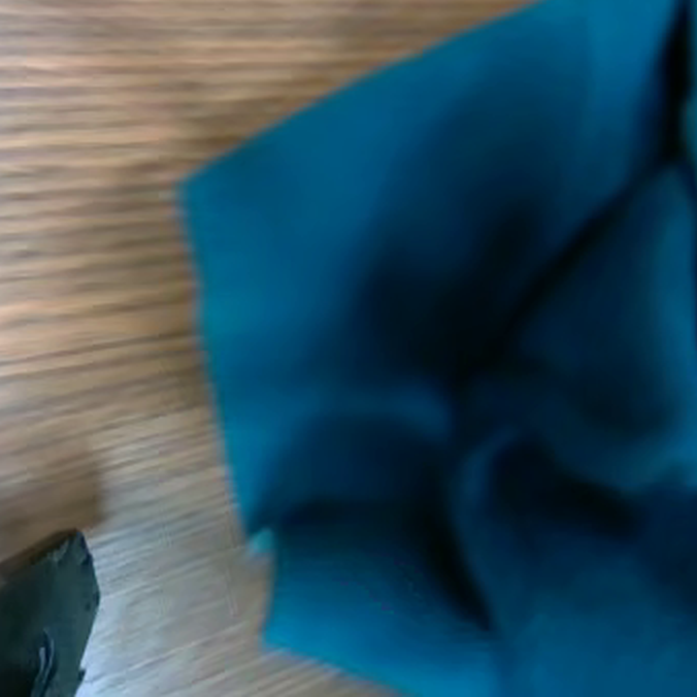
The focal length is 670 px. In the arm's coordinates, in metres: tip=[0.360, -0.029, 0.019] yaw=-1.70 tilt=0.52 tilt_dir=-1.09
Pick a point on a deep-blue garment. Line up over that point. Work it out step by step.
Deep-blue garment: pixel (644, 267)
Where the gripper would land: (380, 523)
Error right in the image ≈ 0.041 m
Error up in the image ≈ 0.042 m
Image right, in the arm's axes = (cos(yaw), sin(yaw)) = (cos(-1.70), sin(-1.70)) = (-0.129, -0.992)
Image up, in the arm's axes = (-sin(yaw), cos(yaw)) = (0.992, -0.129)
Move = error right * image right + error up * image up = 0.041 * (-0.129, -0.992) + 0.042 * (0.992, -0.129) = (0.036, -0.046) m
Goal = tip + move = (0.360, -0.029) + (0.036, -0.046) = (0.396, -0.075) m
Length of the move = sqrt(0.036^2 + (-0.046)^2) = 0.058 m
Lined up before moving (within 0.02 m)? 0.058 >= 0.02, so no
